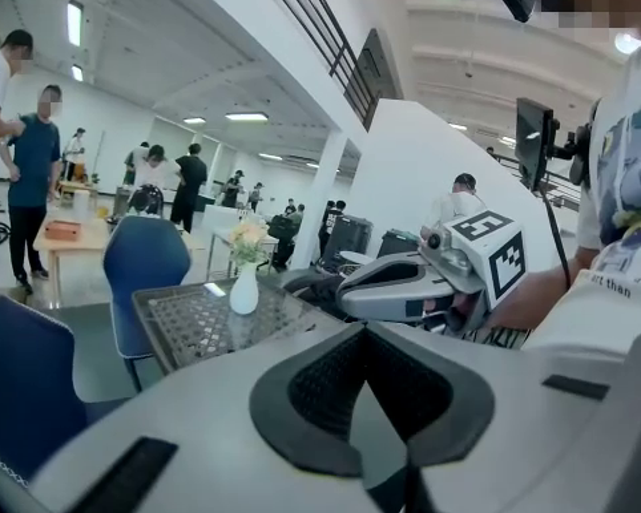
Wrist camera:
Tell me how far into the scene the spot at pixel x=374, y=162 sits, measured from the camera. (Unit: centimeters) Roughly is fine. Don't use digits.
three hundred fifty-three centimetres
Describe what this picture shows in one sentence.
A wide-angle view over a gripper shows a large, bright indoor space with tables, chairs, several people and another gripper-like device carrying black-and-white square markers.
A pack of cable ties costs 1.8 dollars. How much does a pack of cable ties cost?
1.8 dollars
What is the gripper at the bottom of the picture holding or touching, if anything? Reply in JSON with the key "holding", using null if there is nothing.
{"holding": null}
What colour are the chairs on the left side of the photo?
The chairs on the left are blue.
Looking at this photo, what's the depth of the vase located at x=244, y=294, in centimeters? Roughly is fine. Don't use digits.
seventy-five centimetres
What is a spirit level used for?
A spirit level is used to check whether a surface is perfectly horizontal or vertical.
